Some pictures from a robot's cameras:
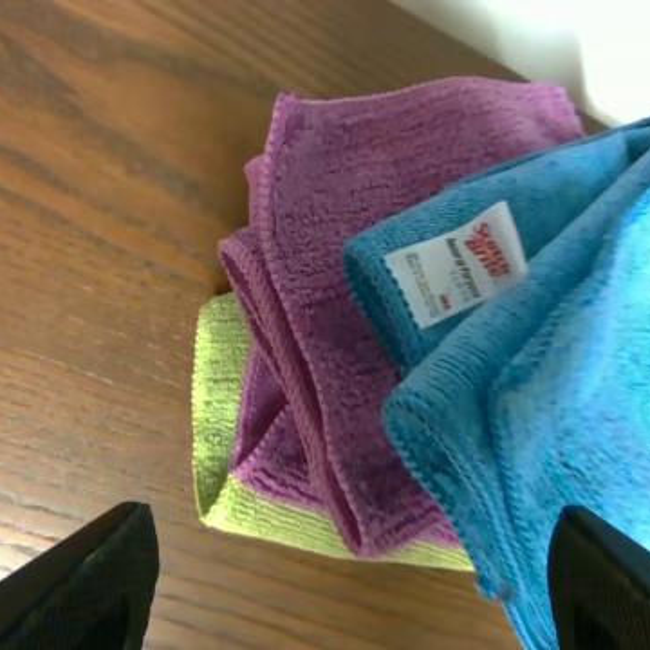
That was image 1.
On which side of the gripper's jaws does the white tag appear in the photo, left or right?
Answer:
right
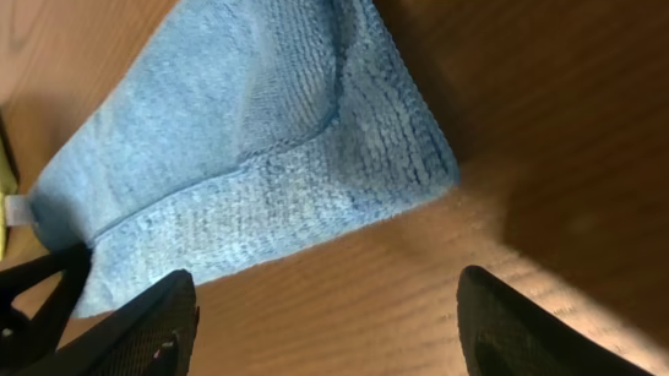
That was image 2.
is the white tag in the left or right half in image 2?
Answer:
left
